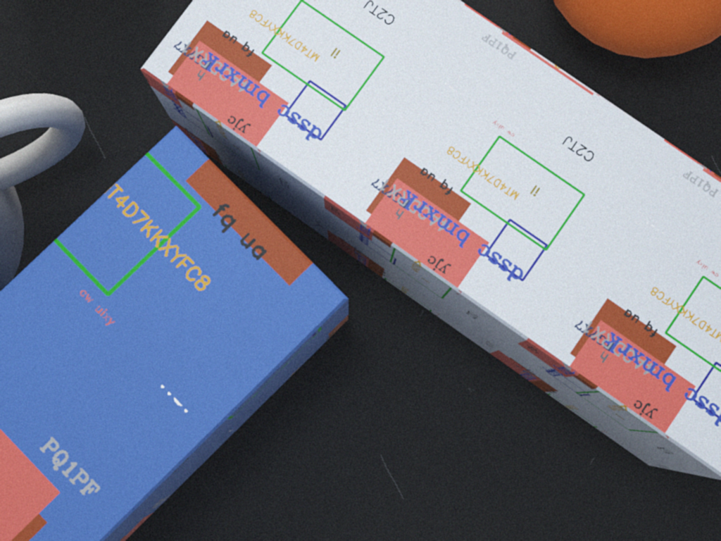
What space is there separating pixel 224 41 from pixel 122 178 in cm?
4.8

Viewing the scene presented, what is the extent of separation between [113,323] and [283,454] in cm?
9.2

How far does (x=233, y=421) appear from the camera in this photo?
309 mm

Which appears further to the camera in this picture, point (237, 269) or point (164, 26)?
point (164, 26)

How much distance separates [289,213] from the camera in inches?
14.23

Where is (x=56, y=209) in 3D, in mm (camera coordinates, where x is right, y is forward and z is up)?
(-106, 361, 21)

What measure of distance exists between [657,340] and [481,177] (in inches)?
2.59

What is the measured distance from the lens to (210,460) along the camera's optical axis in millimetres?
350

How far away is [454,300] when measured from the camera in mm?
301

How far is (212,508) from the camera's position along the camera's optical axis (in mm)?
348

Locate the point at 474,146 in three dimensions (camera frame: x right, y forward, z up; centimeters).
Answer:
(3.2, 28.9, 3.5)

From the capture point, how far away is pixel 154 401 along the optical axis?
11.09 inches

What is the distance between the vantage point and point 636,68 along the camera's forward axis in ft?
1.21

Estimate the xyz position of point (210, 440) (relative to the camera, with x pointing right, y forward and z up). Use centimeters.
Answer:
(-4.3, 29.6, -4.9)

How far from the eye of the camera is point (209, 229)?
0.945 ft

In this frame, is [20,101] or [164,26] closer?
[20,101]

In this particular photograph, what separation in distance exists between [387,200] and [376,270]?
0.226 ft

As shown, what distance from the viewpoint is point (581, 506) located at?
1.148 feet

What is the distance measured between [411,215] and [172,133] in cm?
7.1

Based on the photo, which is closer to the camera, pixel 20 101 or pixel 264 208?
pixel 20 101

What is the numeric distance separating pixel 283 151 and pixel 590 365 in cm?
10.3
